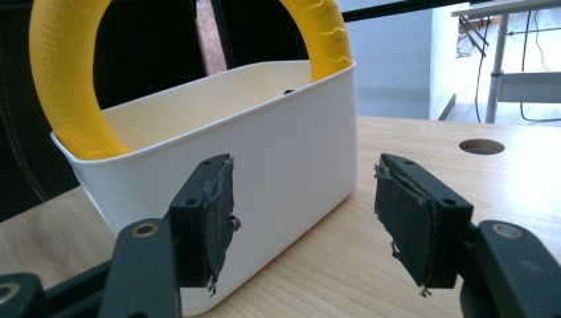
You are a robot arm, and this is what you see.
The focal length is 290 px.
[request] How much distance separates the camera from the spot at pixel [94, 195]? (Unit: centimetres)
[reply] Maybe 18.2 centimetres.
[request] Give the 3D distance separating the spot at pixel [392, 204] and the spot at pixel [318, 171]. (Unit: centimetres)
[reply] Straight line: 17.9 centimetres.
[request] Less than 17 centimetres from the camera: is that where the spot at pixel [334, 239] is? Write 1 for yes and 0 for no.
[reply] 0
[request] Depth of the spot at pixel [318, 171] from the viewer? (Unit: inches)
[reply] Looks like 10.6 inches.
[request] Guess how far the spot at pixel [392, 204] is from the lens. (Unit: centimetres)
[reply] Roughly 9.0 centimetres.
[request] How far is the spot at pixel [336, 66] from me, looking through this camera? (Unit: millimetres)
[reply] Depth: 280 millimetres.
